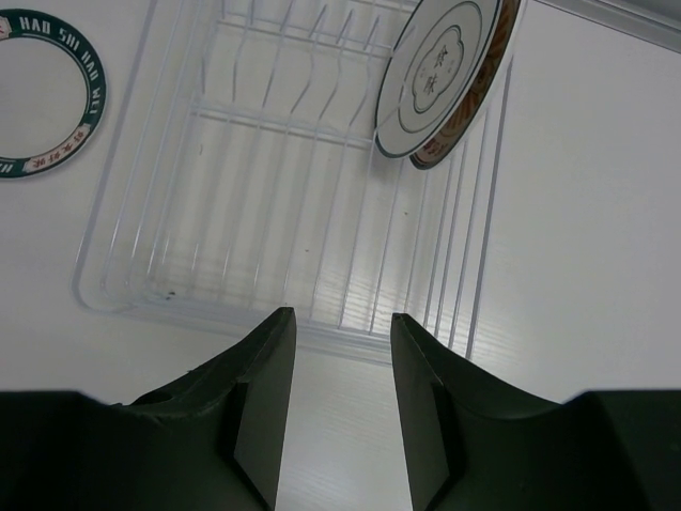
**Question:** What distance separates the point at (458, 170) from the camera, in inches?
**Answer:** 18.0 in

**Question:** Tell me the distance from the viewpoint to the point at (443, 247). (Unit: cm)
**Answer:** 44.4 cm

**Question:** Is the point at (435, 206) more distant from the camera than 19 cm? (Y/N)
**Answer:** Y

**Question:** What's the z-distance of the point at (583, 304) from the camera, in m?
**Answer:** 0.443 m

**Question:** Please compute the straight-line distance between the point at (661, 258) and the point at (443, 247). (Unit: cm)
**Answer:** 24.8 cm

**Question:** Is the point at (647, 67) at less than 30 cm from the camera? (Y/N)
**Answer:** N

